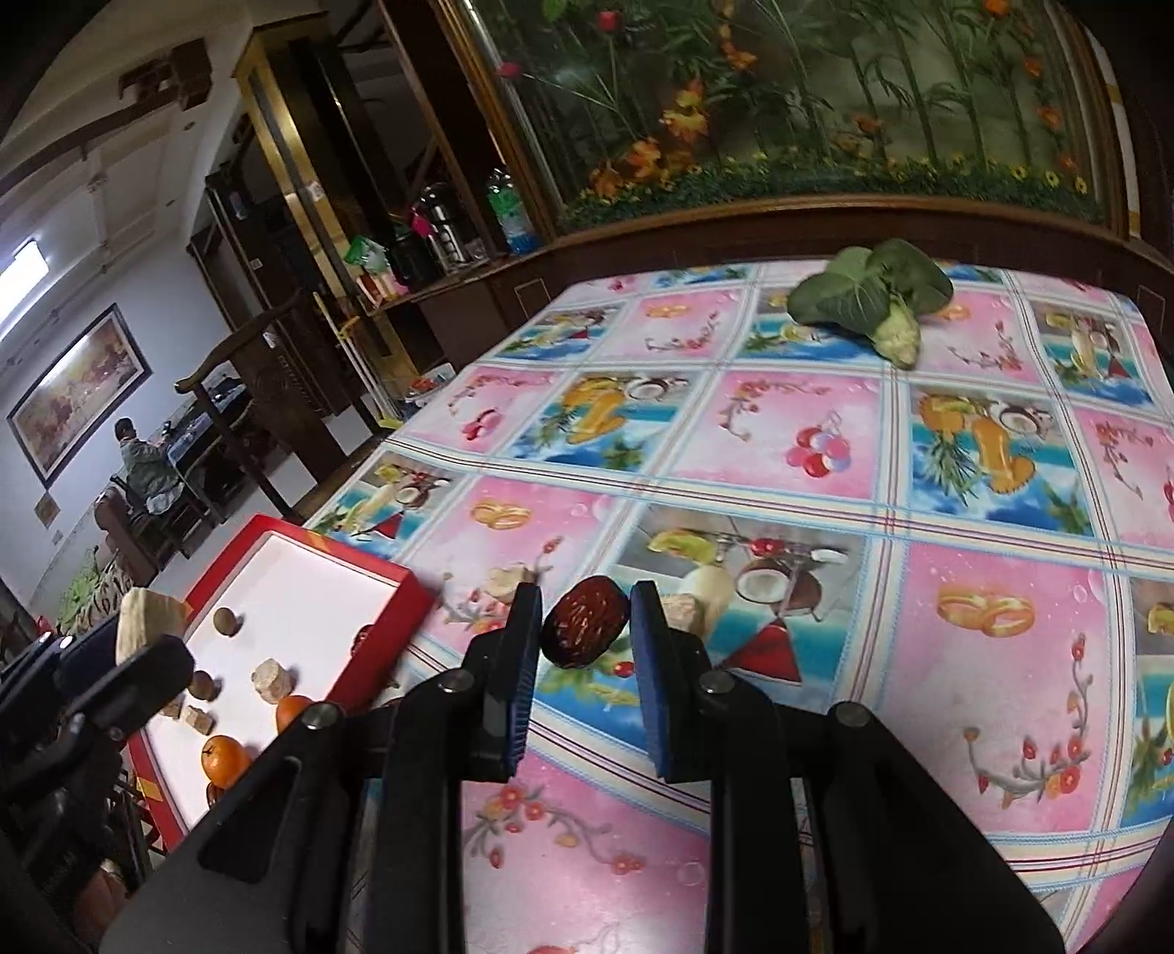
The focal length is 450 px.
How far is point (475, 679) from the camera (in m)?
0.079
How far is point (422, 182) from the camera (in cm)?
160.3
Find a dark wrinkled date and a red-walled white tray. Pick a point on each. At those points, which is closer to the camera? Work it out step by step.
Dark wrinkled date: pixel (588, 617), depth ≈ 11.3 cm
Red-walled white tray: pixel (303, 591), depth ≈ 29.2 cm
Depths: 11.3 < 29.2
Closer: dark wrinkled date
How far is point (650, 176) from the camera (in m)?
1.046
